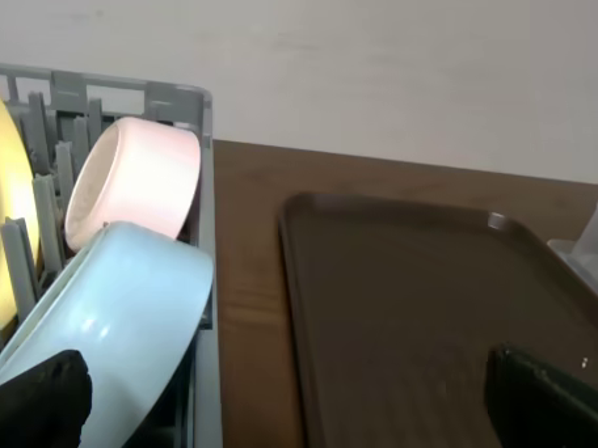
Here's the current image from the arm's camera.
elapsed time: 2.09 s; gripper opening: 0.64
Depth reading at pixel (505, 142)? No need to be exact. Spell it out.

Sixty-five centimetres.

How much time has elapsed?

2.09 s

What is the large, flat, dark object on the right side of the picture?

It is a dark brown tray with a raised rim.

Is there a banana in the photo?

No, there is no banana in view.

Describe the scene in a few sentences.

A grey rack holding yellow, pale pink and light blue dishes stands on a brown wooden surface. Next to it is an empty-looking dark tray, with a plain pale wall behind. Black gripper fingers show at the bottom corners.

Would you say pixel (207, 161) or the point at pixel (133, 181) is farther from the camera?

Pixel (207, 161).

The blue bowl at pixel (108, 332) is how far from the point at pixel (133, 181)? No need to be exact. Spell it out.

Thirteen centimetres.

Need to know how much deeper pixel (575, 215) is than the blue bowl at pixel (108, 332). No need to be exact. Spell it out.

Forty-four centimetres.

